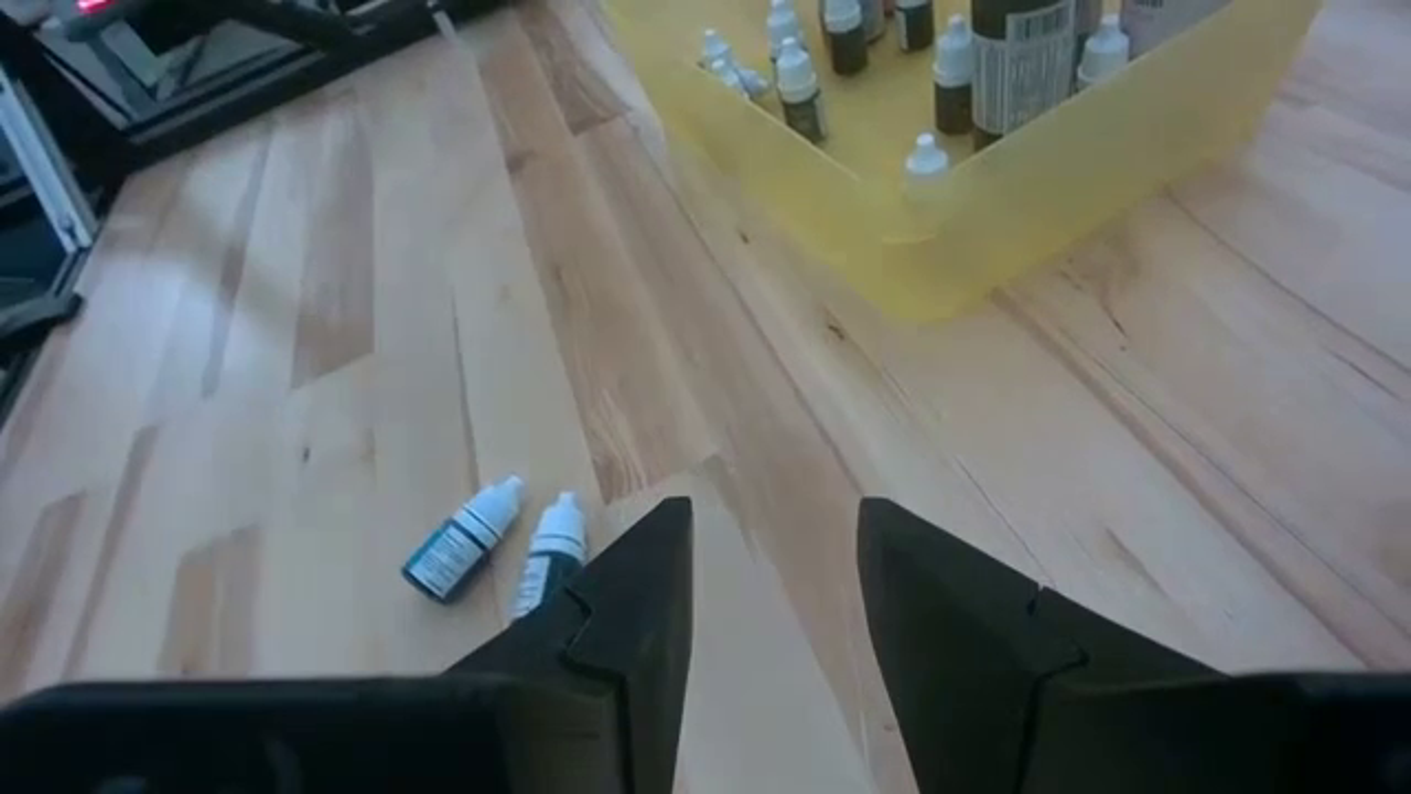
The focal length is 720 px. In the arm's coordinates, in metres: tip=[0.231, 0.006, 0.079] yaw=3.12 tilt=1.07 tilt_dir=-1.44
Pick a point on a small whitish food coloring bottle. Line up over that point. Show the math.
Small whitish food coloring bottle: pixel (801, 98)
Going straight down, the gripper lands at: (849, 713)
Offset right in the picture ≈ 0.011 m (as if seen from straight overhead; perspective puts the point's pixel left of the landing spot)
Offset up in the picture ≈ 0.258 m
Picture right, in the arm's axes = (cos(yaw), sin(yaw)) = (cos(3.12), sin(3.12)) = (-1.000, 0.022)
Picture up, in the arm's axes = (-sin(yaw), cos(yaw)) = (-0.022, -1.000)
Move = offset right × picture right + offset up × picture up = 0.011 × (-1.000, 0.022) + 0.258 × (-0.022, -1.000) = (-0.017, -0.258) m
Goal = tip + move = (0.231, 0.006) + (-0.017, -0.258) = (0.214, -0.252) m
Length of the move = √((-0.017)² + (-0.258)²) = 0.259 m
Lined up already (within 0.02 m)? 0.259 ≥ 0.02, so no
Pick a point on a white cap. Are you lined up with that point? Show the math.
White cap: pixel (953, 67)
Going straight down, the gripper lands at: (849, 713)
Offset right in the picture ≈ 0.075 m
Offset up in the picture ≈ 0.240 m
Picture right, in the arm's axes = (cos(yaw), sin(yaw)) = (cos(3.12), sin(3.12)) = (-1.000, 0.022)
Picture up, in the arm's axes = (-sin(yaw), cos(yaw)) = (-0.022, -1.000)
Move = offset right × picture right + offset up × picture up = 0.075 × (-1.000, 0.022) + 0.240 × (-0.022, -1.000) = (-0.080, -0.238) m
Goal = tip + move = (0.231, 0.006) + (-0.080, -0.238) = (0.151, -0.232) m
Length of the move = √((-0.080)² + (-0.238)²) = 0.251 m
Lined up (within 0.02 m)? 0.251 ≥ 0.02, so no
